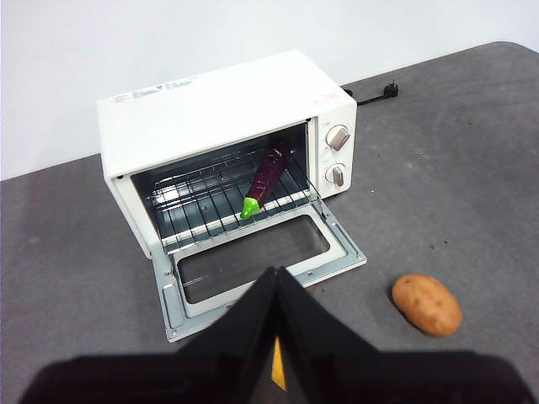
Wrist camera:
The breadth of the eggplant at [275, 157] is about 35 millimetres.
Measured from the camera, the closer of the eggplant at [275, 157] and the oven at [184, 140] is the oven.
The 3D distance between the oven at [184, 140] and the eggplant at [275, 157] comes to 169 millimetres.
